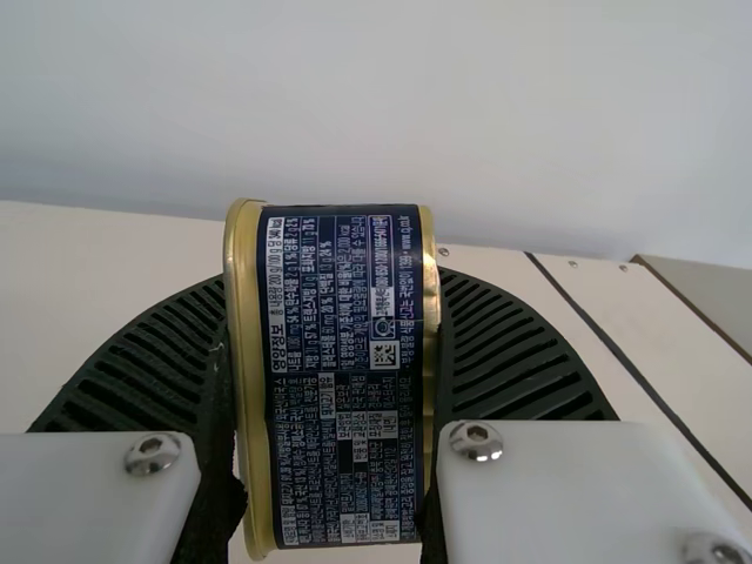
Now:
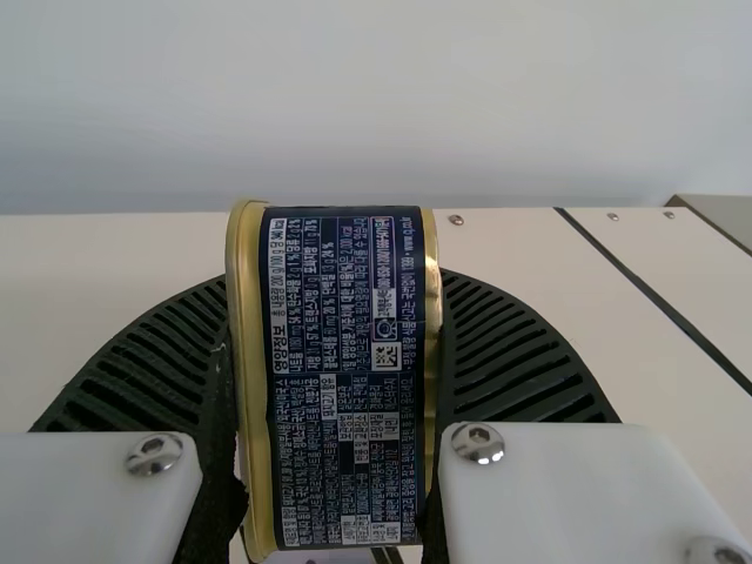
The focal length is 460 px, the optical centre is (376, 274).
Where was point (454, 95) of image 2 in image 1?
[448, 160]
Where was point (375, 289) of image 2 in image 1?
moved
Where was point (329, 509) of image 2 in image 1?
moved
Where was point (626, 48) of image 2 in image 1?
[581, 137]
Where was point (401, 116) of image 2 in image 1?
[407, 171]
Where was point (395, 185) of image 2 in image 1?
hidden
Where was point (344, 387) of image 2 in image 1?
moved
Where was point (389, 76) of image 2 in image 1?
[401, 143]
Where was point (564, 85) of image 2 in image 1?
[534, 159]
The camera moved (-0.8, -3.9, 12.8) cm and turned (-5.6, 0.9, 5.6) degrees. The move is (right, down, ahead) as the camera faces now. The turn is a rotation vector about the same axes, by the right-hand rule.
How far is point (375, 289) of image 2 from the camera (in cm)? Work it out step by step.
Match in image 1: it moved, so can't triangulate
Depth ≈ 10.3 cm
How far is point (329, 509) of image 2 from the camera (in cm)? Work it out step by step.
Match in image 1: it moved, so can't triangulate
Depth ≈ 10.8 cm
